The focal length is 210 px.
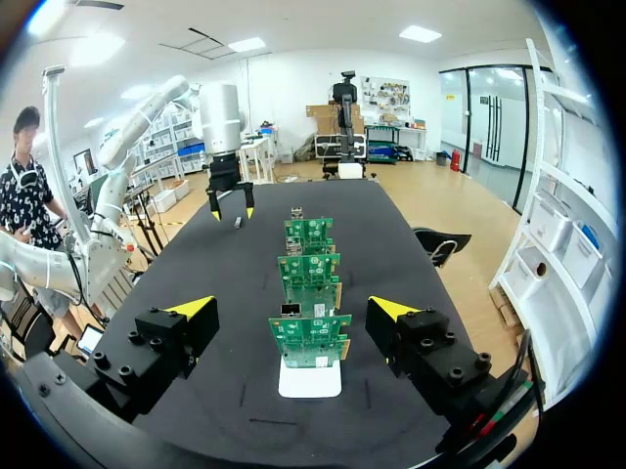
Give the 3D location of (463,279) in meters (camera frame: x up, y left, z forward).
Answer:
(-0.390, -1.224, 1.167)

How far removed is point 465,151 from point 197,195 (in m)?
5.19

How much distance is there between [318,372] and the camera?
218mm

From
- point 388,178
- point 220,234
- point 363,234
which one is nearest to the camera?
point 363,234

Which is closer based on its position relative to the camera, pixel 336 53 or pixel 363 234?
pixel 363 234

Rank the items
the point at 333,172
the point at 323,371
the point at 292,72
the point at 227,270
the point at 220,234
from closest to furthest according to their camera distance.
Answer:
the point at 323,371
the point at 227,270
the point at 220,234
the point at 333,172
the point at 292,72

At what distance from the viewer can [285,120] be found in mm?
3786

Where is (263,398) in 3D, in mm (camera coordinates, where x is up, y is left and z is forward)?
(-216, 47, 194)

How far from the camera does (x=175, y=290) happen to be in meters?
0.37

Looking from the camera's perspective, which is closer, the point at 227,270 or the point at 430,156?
the point at 227,270

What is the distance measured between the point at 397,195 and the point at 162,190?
3.98m

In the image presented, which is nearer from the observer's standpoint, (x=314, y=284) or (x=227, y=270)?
(x=314, y=284)

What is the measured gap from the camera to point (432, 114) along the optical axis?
135.44 inches

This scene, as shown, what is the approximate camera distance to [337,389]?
0.20m

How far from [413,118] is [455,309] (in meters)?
4.73

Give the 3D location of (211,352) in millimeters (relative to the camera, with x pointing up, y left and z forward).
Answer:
(-190, 136, 254)

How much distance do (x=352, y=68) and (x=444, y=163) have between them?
2805 millimetres

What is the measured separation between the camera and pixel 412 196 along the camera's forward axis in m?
2.39

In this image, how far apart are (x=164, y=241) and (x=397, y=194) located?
2909 millimetres

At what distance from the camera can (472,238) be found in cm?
152.2

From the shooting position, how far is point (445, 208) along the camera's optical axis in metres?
2.06

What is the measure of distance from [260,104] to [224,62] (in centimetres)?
143.2

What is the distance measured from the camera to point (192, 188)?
356.7 centimetres
